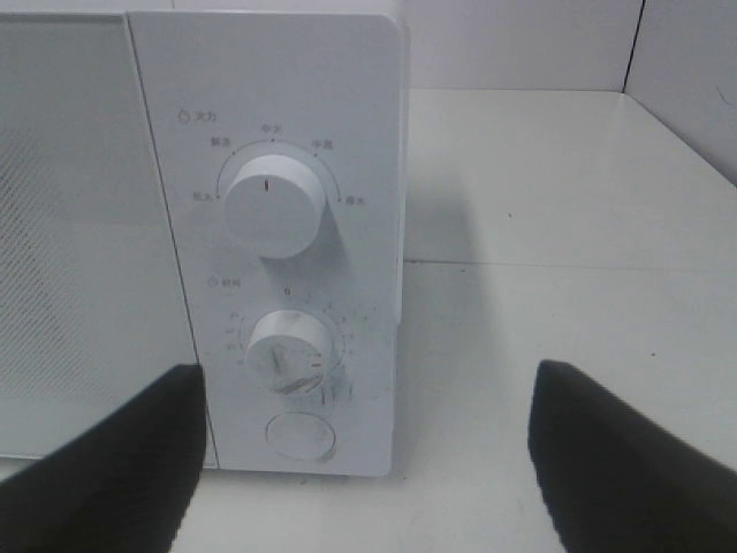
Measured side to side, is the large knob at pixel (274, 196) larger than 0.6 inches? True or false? true
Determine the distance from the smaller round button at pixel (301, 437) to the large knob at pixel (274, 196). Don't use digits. six inches
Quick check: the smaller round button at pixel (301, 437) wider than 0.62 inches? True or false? true
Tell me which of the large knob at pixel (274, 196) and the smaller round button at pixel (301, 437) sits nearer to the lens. the large knob
